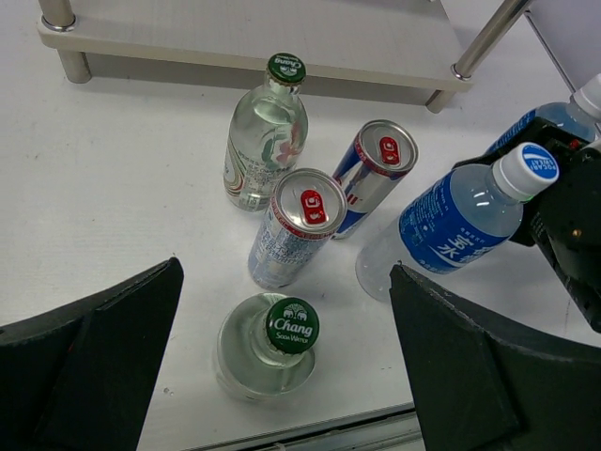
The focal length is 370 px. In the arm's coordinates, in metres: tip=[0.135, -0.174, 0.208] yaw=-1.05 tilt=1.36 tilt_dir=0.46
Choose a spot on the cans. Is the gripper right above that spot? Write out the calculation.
Cans: pixel (296, 225)
Going straight down, the gripper lands at: (252, 312)
Gap right in the picture ≈ 0.024 m
Gap up in the picture ≈ 0.059 m
Picture right, in the arm's axes = (cos(yaw), sin(yaw)) = (cos(-1.05), sin(-1.05)) = (0.498, -0.867)
Picture up, in the arm's axes = (-sin(yaw), cos(yaw)) = (0.867, 0.498)
Move = gap right · picture right + gap up · picture up = 0.024 · (0.498, -0.867) + 0.059 · (0.867, 0.498) = (0.063, 0.009) m
Target = tip + move = (0.135, -0.174) + (0.063, 0.009) = (0.198, -0.165) m
Length of the move = √(0.063² + 0.009²) = 0.064 m
Lined up (within 0.02 m)? 0.064 ≥ 0.02, so no
